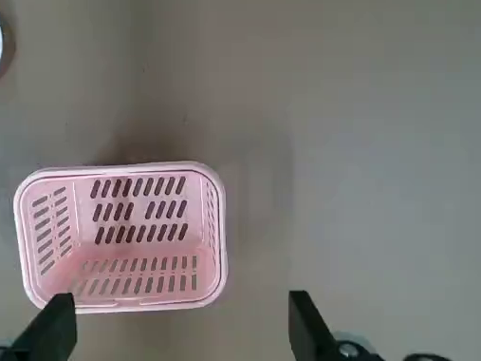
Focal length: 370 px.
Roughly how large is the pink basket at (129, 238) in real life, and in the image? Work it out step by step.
True size ≈ 27.3 cm
Edges: (19, 243), (224, 233)
Size in the image = √((224 - 19)² + (243 - 233)²) = 205 px
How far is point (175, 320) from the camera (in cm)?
66.1
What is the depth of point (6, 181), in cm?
62.4
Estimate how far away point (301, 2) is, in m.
0.581
